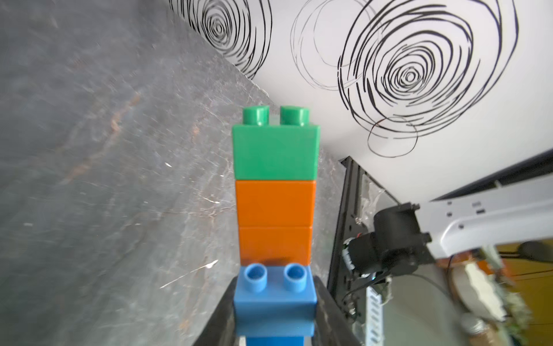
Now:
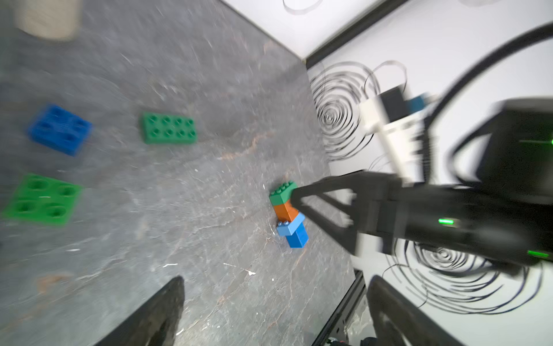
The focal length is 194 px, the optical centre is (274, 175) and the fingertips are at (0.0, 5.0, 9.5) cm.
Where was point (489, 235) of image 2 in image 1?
out of view
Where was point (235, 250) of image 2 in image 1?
[170, 262]
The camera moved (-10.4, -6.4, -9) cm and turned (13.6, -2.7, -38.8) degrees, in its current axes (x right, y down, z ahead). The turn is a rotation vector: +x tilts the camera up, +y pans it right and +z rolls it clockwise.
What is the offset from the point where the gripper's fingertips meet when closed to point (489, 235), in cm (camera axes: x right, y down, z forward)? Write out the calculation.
Same point in image 1: out of view, so can't triangulate
Depth ~ 15.5 cm
Right of the camera ~ 17.3 cm
Down from the camera ~ 4.5 cm
Offset = (right, down, depth) - fingertips = (17.3, 4.5, 15.5) - (0.0, 5.0, 9.5) = (17.3, -0.5, 6.0) cm
Would closing now pinch that exact spot? no
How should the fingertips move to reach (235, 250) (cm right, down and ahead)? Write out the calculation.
Same point in image 1: (170, 262)
Lens distortion: small
Corrected for the turn = (170, 262) rotated by (-13.6, 2.7, 38.8) degrees = (124, 224)
Parallax in x = 124 - 235 = -111 px
Pixels from centre = 124 - 274 = -150 px
Depth = (focal length * move right - pixels from centre * move ahead) / parallax = (194 * (-10.4) - (-150) * (-9)) / (-111) = (-2017.6 - 1350) / (-111) = -3367.6 / (-111) = 30.3 cm
Right of the camera ~ -6.1 cm
Down from the camera ~ 11.2 cm
Offset = (right, down, depth) - fingertips = (-6.1, 11.2, 30.3) - (0.0, 5.0, 9.5) = (-6.1, 6.2, 20.8) cm
Would closing now pinch that exact spot? no
